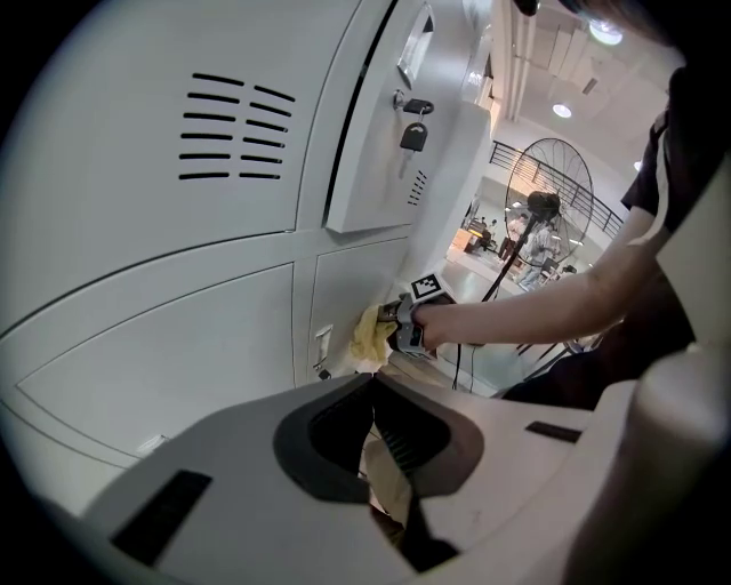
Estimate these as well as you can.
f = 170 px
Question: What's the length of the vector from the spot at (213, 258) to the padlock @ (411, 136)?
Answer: 7.2 inches

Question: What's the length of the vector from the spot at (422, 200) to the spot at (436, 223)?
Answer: 3.2 inches

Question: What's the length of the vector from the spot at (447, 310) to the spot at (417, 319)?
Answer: 2.3 inches

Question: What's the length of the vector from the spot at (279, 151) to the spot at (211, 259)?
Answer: 3.4 inches

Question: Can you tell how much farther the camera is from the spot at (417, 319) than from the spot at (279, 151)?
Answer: 8.7 inches

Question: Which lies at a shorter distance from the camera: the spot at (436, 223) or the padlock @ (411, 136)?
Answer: The padlock @ (411, 136)

